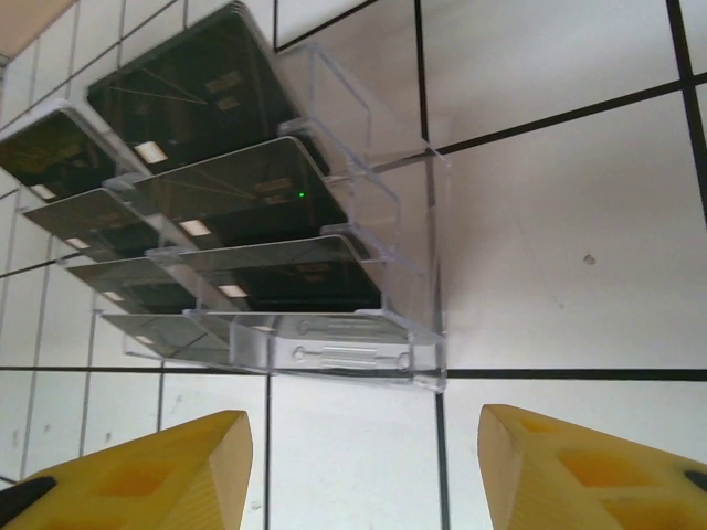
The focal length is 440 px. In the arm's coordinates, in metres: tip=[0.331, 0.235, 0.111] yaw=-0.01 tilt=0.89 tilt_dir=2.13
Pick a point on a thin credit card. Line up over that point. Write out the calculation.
Thin credit card: pixel (204, 96)
Going straight down, the gripper lands at: (501, 405)
Gap right in the image ≈ -0.050 m
Gap up in the image ≈ 0.099 m
Image right, in the arm's axes = (cos(yaw), sin(yaw)) = (cos(-0.01), sin(-0.01)) = (1.000, -0.010)
Image up, in the arm's axes = (-sin(yaw), cos(yaw)) = (0.010, 1.000)
Move = gap right * image right + gap up * image up = -0.050 * (1.000, -0.010) + 0.099 * (0.010, 1.000) = (-0.049, 0.100) m
Target = tip + move = (0.331, 0.235) + (-0.049, 0.100) = (0.282, 0.335) m
Length of the move = sqrt((-0.049)^2 + 0.100^2) = 0.111 m
Already lined up (within 0.02 m)? 0.111 >= 0.02, so no
